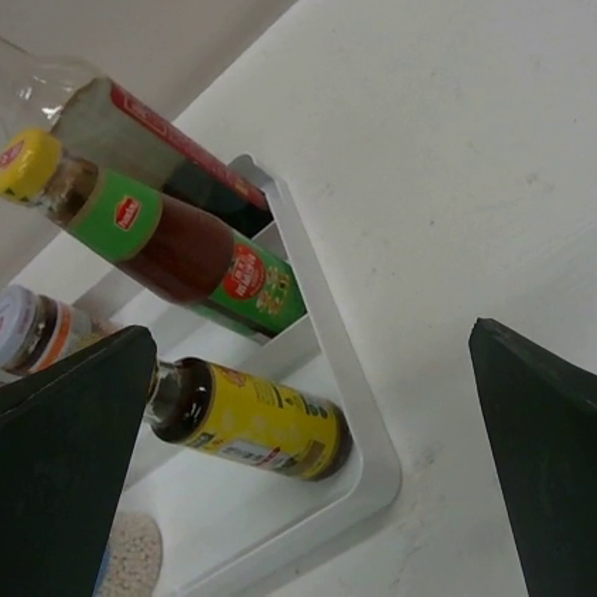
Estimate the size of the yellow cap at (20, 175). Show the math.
Real span ~ 3.2 cm
Opposite edges: (8, 200), (43, 131)
Apparent span = sqrt((43 - 8)**2 + (200 - 131)**2) = 77 px
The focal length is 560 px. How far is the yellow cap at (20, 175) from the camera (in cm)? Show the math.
Depth = focal length * real span / apparent span = 560 * 3.2 / 77 = 23.3 cm
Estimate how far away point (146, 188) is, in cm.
26.6
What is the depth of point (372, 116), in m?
0.402
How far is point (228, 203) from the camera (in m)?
0.364
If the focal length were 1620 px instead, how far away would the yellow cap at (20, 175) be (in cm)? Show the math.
Depth = focal length * real span / apparent span = 1620 * 3.2 / 77 = 67.3 cm
